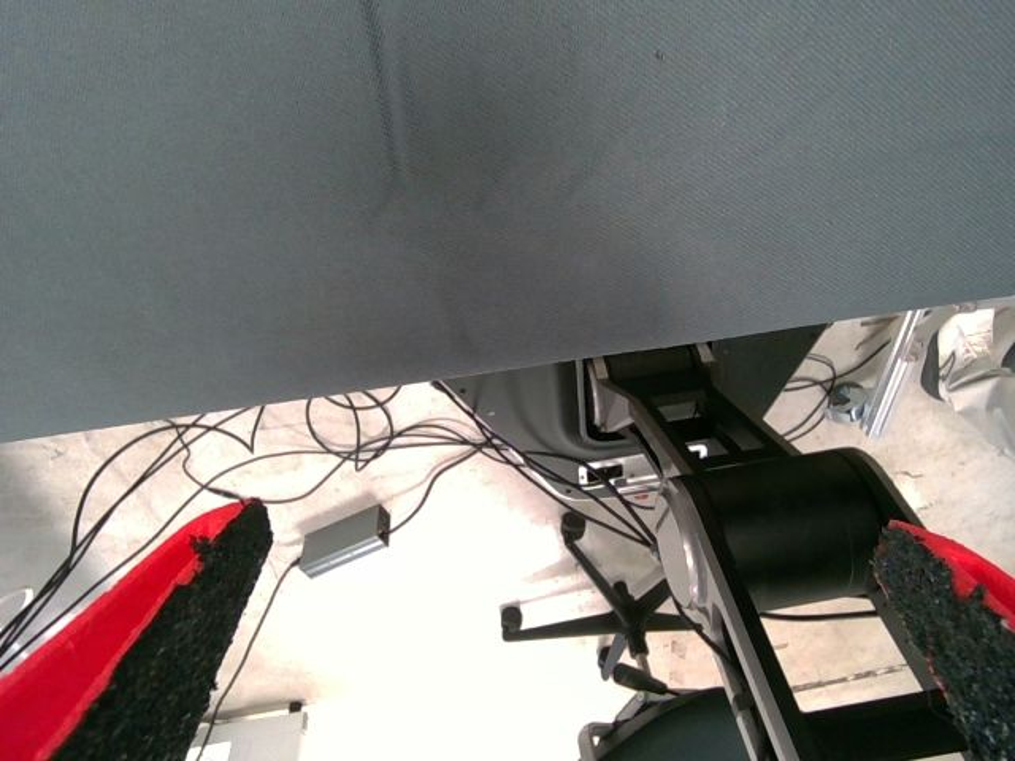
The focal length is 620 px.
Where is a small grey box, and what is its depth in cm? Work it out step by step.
Position in the image: (357, 535)
Opposite edges: (301, 560), (389, 521)
Apparent size = sqrt((389 - 301)^2 + (560 - 521)^2) = 96 px
Real size: about 22.1 cm
Depth = focal length * real size / apparent size = 620 * 22.1 / 96 = 142.7 cm
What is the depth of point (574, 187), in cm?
16.9
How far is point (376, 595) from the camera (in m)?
1.578
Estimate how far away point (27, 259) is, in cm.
16.1
